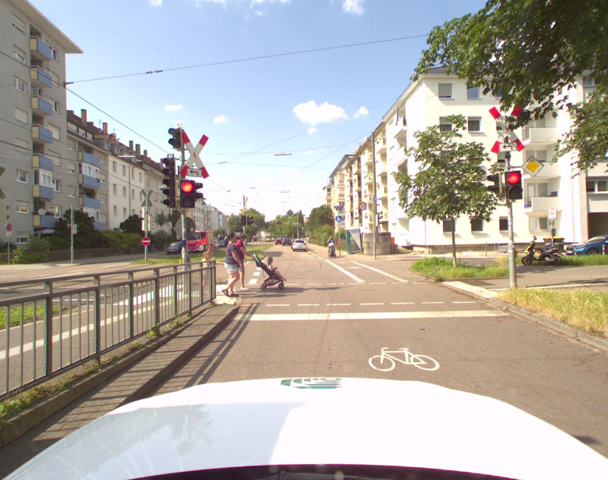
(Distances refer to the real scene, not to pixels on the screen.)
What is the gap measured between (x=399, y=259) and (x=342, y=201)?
5042cm

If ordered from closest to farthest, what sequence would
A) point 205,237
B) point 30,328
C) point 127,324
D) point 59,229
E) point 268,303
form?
point 30,328
point 127,324
point 268,303
point 59,229
point 205,237

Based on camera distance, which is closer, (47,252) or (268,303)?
(268,303)

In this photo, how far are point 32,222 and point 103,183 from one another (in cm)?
1792

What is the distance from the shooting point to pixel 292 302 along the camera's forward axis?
8.81 metres

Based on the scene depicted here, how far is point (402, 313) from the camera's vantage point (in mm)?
7211

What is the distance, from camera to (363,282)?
41.1 feet

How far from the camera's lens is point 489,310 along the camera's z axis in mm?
7254

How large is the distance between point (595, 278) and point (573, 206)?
22.6 metres

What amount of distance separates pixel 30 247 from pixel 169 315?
1210 inches

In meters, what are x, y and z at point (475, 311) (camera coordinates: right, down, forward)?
(3.30, 1.35, 7.24)

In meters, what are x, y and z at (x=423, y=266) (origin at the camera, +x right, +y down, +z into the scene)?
(4.90, 1.08, 15.34)

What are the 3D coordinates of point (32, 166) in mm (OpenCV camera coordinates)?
(-25017, -6722, 34956)

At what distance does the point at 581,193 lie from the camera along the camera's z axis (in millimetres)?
28362

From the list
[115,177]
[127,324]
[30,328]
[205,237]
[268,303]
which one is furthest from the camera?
[115,177]

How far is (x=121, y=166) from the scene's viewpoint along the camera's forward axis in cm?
5730

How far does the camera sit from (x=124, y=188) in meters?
58.2

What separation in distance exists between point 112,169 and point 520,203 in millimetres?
51982

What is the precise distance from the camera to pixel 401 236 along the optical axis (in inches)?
1451

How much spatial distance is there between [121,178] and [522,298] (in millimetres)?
59754

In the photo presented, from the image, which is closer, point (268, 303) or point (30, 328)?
point (30, 328)

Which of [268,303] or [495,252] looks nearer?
[268,303]

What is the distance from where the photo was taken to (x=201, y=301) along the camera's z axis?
7.56 metres
